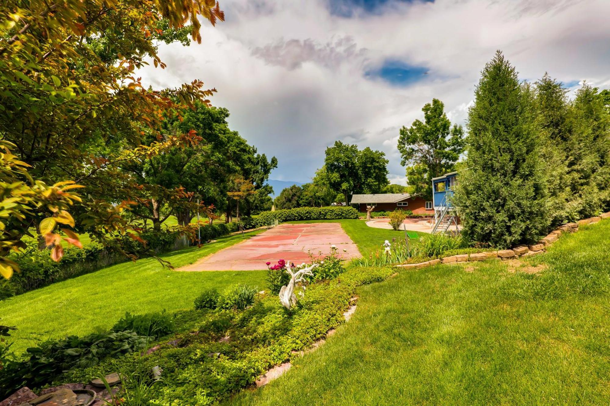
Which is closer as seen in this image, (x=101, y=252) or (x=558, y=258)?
(x=558, y=258)

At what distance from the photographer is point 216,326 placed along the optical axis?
4805 millimetres

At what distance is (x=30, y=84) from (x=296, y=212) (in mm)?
38908

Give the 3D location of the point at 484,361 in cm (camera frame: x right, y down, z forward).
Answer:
(230, 204, 304)

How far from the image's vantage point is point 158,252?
53.1 ft

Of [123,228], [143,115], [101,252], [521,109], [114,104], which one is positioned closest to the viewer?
[123,228]

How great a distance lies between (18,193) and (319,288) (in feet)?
20.2

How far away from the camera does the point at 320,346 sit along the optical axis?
4.05 m

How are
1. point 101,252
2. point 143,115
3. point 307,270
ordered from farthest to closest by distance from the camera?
point 101,252, point 307,270, point 143,115

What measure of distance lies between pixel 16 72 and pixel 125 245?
166cm

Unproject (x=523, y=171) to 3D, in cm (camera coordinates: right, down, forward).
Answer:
(657, -96, 712)

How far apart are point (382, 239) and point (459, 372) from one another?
42.5 feet

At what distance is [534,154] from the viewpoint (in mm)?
7117

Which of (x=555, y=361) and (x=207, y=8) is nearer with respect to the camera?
(x=207, y=8)

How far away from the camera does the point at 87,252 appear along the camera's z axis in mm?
11898

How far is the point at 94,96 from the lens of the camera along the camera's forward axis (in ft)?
6.48

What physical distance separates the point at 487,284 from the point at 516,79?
6.74m

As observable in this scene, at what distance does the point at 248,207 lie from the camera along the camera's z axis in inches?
1620

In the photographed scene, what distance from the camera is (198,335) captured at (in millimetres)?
4477

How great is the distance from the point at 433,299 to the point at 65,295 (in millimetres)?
11612

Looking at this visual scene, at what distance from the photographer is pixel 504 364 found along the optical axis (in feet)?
9.62

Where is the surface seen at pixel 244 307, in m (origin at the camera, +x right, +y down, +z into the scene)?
(-1.51, 2.63, 5.93)

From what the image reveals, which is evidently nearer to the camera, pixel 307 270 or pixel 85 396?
pixel 85 396
